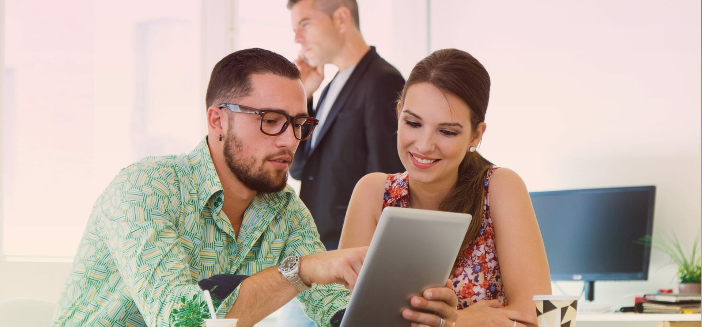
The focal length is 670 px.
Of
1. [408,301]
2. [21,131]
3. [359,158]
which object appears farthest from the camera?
[21,131]

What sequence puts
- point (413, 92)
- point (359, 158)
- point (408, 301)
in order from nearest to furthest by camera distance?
point (408, 301)
point (413, 92)
point (359, 158)

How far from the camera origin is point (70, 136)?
3.92 meters

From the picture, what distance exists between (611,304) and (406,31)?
2.04 meters

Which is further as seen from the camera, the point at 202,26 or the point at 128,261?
the point at 202,26

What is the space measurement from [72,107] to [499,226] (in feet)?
9.70

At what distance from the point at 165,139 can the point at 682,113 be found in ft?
9.70

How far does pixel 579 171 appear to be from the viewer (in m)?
3.83

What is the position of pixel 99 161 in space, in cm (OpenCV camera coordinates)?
(-150, -1, 396)

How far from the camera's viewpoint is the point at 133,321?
5.01 ft

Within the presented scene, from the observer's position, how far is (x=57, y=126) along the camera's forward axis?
3906mm

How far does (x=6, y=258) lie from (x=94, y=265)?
2.65m

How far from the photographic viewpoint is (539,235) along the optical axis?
5.93ft

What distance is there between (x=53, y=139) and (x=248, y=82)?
269cm

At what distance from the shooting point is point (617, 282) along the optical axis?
3660mm

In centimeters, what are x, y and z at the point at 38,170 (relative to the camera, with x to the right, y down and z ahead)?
(-183, 4, 390)

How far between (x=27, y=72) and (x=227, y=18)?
47.8 inches

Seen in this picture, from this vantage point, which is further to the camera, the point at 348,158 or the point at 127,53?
the point at 127,53

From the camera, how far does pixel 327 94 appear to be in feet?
11.6

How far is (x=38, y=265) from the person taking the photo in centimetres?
377

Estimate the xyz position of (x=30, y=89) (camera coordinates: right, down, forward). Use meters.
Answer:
(-1.88, -0.43, 3.90)

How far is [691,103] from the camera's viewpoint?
11.6 feet
